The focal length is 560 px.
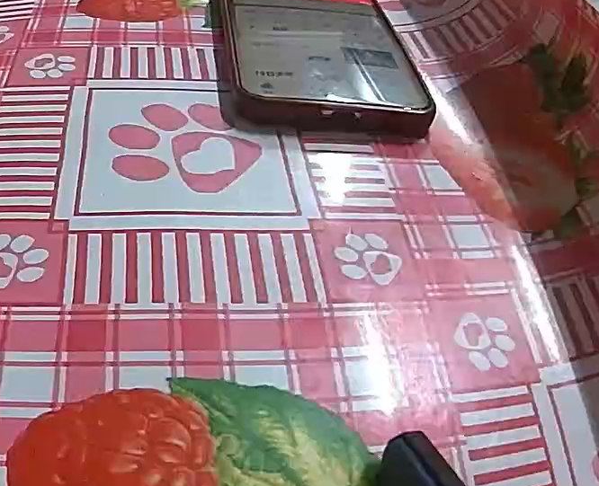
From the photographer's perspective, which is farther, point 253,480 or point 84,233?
point 84,233

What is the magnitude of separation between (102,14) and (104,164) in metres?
0.102

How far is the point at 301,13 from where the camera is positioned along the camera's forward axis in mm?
226

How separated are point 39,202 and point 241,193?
0.059 m

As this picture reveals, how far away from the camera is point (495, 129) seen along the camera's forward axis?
206 millimetres

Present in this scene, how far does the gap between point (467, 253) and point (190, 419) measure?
0.321 ft

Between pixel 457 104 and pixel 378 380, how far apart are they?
132 mm

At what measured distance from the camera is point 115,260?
0.137m

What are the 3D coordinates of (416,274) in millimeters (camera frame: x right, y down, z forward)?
(34, 8, 157)

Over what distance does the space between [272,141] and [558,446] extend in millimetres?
127

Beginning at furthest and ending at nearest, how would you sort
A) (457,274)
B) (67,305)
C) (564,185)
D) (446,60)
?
(446,60) > (564,185) > (457,274) > (67,305)

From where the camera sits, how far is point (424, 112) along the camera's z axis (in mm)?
194

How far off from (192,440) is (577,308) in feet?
0.396

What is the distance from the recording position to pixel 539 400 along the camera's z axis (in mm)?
138

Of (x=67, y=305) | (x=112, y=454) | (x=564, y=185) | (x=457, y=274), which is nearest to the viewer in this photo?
(x=112, y=454)

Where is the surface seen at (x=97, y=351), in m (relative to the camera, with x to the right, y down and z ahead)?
(-0.046, 0.025, 0.120)

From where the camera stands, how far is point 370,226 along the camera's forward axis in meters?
0.165

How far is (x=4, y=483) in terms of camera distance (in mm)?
94

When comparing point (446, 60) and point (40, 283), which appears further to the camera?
point (446, 60)

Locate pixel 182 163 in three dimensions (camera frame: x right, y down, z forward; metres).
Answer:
(-0.035, -0.024, 0.166)

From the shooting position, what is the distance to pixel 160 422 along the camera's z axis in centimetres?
11.2

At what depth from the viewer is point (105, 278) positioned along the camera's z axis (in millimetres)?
133

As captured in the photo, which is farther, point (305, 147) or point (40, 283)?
point (305, 147)
